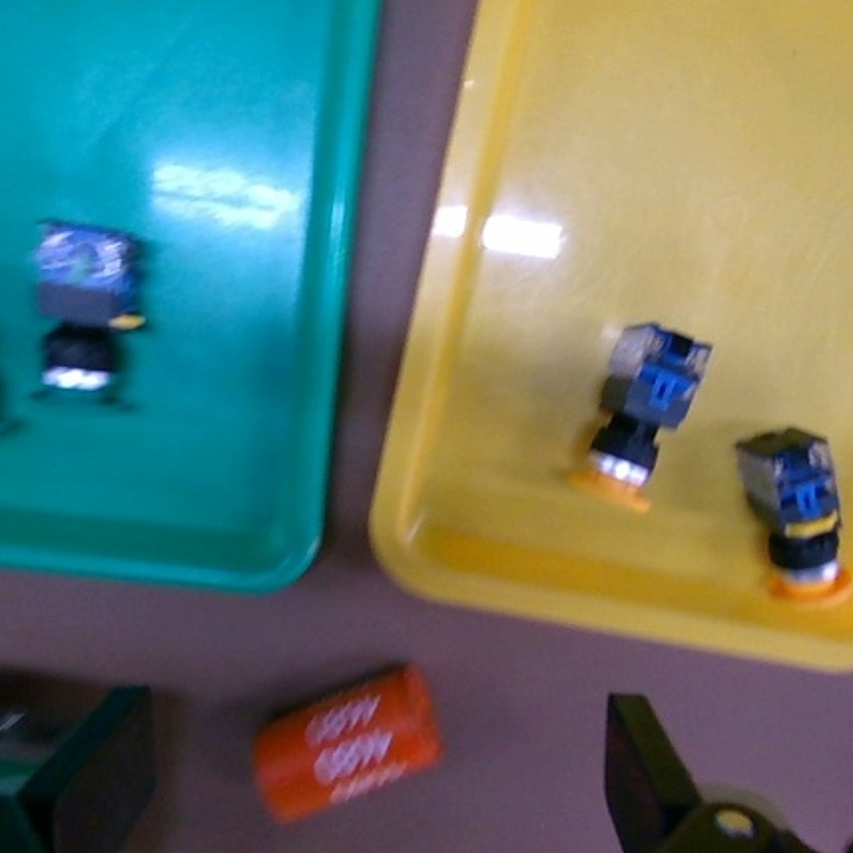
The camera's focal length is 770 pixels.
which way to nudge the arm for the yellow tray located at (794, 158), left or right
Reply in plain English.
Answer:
Relative to the gripper, the yellow tray located at (794, 158) is on the right.
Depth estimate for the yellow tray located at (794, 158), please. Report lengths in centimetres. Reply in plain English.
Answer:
The range from the camera to the yellow tray located at (794, 158) is 34.6 centimeters.
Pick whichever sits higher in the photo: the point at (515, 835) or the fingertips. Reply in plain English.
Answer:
The fingertips are higher in the photo.
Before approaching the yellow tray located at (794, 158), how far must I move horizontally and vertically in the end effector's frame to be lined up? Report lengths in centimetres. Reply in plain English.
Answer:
Aligning the claw with the yellow tray located at (794, 158) in the end effector's frame takes 17.4 centimeters right and 16.1 centimeters up.
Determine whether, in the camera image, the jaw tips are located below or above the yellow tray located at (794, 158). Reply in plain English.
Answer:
In the camera image, the jaw tips are below the yellow tray located at (794, 158).
